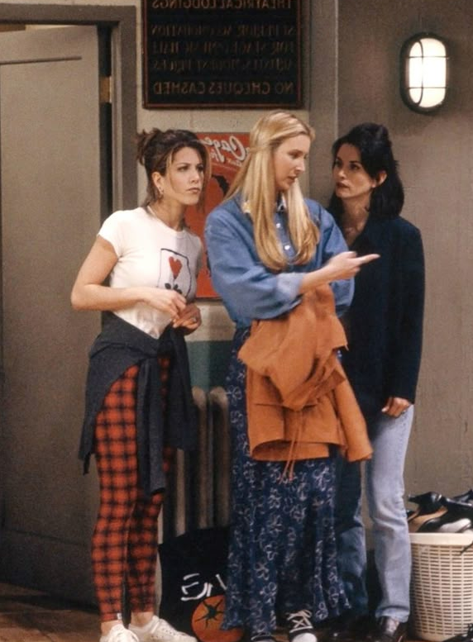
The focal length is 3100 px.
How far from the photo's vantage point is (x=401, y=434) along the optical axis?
9491 millimetres

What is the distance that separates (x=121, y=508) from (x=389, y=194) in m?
1.28

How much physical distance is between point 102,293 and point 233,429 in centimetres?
60

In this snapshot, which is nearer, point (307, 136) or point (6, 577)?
point (307, 136)

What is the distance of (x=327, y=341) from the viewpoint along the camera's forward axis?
8.80m

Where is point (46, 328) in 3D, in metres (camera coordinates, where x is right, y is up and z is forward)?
(-0.66, -0.03, 10.77)

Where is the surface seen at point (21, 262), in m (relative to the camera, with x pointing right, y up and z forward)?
(-0.76, 0.21, 10.99)

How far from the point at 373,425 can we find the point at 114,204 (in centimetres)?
129

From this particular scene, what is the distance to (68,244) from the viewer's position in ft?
34.5

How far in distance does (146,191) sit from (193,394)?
0.66 metres

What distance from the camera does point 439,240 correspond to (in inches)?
402

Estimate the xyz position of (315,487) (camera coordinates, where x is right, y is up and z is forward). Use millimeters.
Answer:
(229, -482, 8974)

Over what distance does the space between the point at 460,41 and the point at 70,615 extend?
232 centimetres

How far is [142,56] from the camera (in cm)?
1011

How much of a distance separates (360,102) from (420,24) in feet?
1.09

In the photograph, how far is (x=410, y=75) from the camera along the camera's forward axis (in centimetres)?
1011

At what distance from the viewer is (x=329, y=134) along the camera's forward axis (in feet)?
32.9

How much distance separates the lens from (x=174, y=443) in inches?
363

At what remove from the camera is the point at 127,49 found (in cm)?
1009
